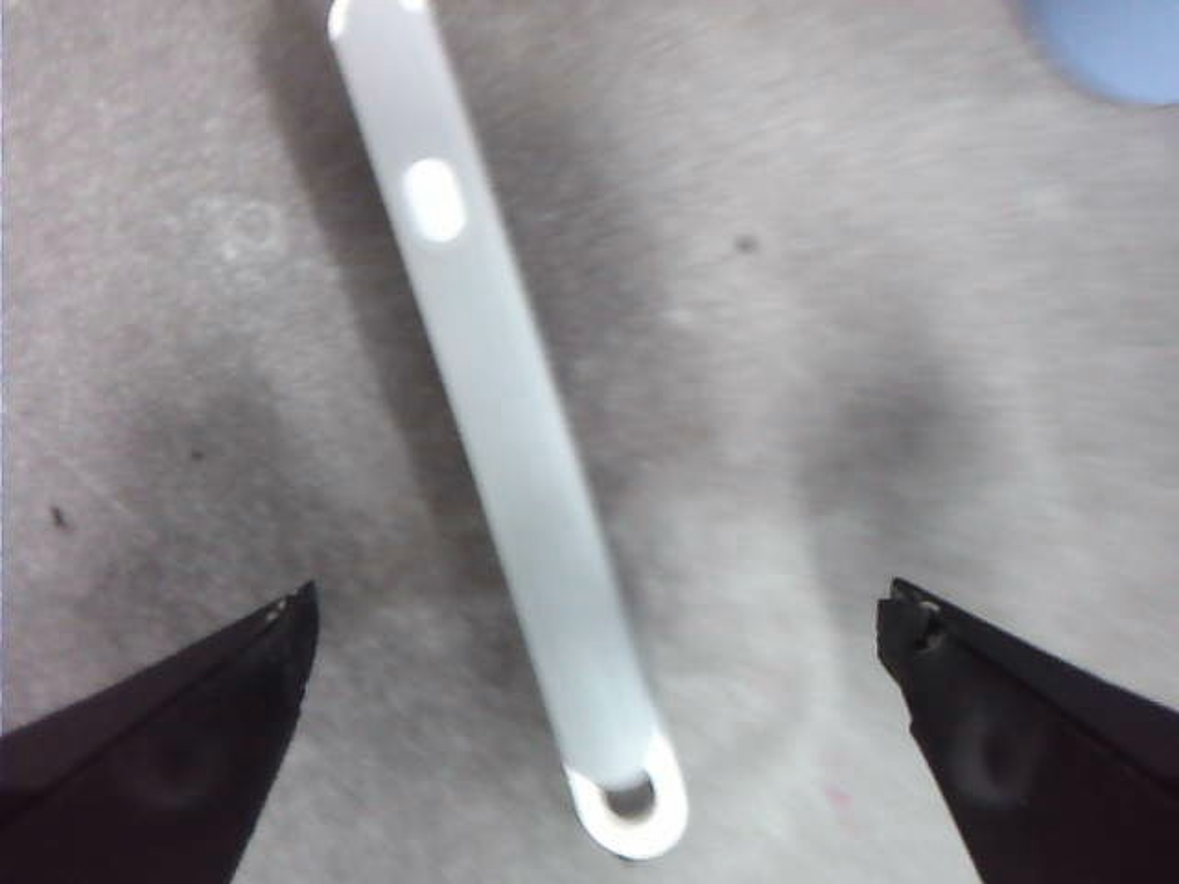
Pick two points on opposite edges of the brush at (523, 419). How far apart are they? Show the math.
Physical size ≈ 2.0 cm
Opposite edges: (461, 439), (563, 407)
Apparent size = √((563 − 461)² + (439 − 407)²) = 107 px
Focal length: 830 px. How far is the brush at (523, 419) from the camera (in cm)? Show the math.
Distance from the camera = focal length × physical size / apparent size = 830 × 2.0 / 107 = 15.5 cm
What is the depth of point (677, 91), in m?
0.179
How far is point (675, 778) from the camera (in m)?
0.159
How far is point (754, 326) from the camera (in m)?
0.174
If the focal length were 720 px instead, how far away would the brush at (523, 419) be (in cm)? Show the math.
Distance from the camera = focal length × physical size / apparent size = 720 × 2.0 / 107 = 13.5 cm
